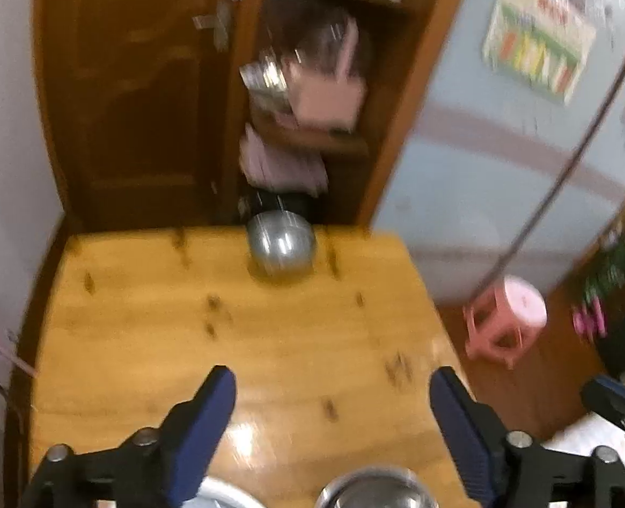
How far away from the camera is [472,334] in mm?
1306

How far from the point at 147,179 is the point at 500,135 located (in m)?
1.44

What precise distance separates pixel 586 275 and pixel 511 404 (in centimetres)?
152.0

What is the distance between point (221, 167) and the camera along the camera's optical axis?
1465 mm

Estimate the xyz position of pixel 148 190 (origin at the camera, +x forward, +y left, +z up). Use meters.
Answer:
(1.440, 0.787, 0.317)

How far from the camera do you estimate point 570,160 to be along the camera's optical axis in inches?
36.36

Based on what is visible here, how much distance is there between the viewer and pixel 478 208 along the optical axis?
1.04 meters

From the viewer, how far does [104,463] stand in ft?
0.20

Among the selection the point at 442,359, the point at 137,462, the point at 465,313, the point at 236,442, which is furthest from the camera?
the point at 465,313

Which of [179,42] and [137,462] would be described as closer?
[137,462]

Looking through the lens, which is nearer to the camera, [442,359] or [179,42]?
[442,359]

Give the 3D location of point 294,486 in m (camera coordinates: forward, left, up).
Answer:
(0.322, 0.025, -0.274)

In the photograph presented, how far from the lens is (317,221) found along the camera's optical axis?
1.27 m

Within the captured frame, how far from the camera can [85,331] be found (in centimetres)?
40.3

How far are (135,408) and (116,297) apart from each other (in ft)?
0.62

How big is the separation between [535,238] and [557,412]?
0.87 meters

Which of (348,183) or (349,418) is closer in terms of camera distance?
(349,418)

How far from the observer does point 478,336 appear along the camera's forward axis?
4.172 feet

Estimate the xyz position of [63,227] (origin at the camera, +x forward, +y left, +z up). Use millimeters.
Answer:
(1311, 1253, 168)

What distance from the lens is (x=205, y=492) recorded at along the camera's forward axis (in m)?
0.28

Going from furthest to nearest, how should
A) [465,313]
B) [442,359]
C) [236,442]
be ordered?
[465,313]
[442,359]
[236,442]

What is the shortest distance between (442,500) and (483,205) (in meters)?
0.97

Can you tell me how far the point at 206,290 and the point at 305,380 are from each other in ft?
0.69
